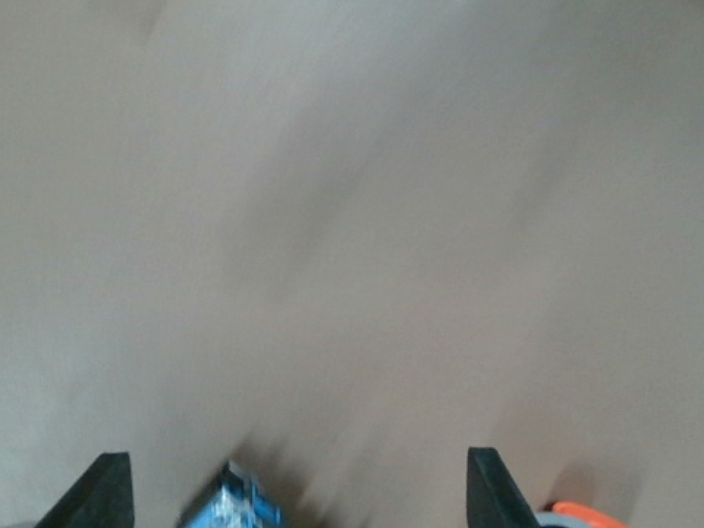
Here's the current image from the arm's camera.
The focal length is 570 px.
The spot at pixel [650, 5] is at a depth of 0.272 meters.
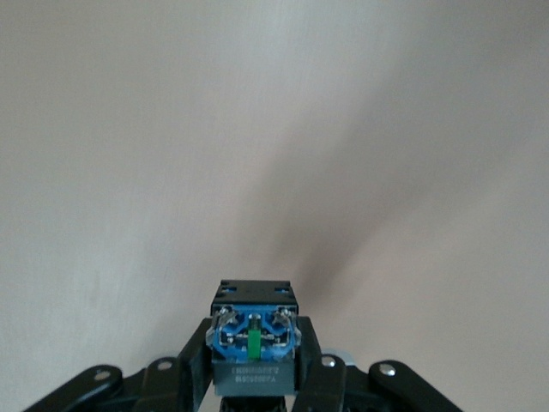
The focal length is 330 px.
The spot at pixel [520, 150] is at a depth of 0.208 meters.
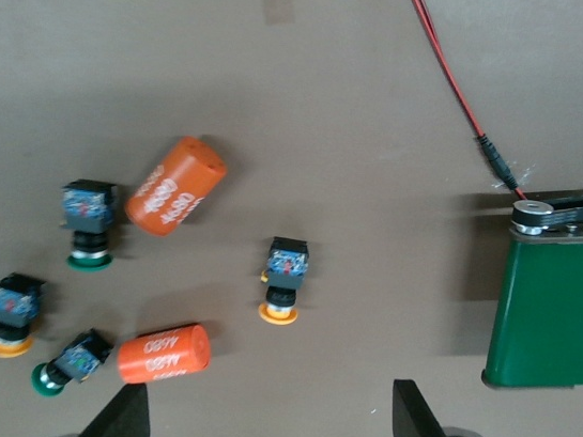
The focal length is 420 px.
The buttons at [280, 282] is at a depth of 0.384 meters.
